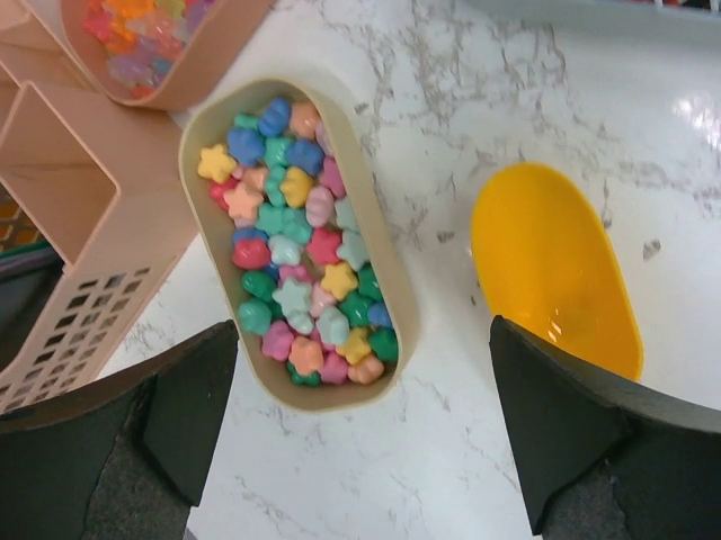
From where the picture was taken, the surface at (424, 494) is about 29.7 cm away.
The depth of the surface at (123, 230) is 25.0 cm.
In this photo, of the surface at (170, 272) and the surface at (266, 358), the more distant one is the surface at (170, 272).
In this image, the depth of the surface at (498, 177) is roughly 19.4 cm.
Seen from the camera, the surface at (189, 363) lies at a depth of 10.8 cm.
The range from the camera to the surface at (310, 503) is 33.4 cm.
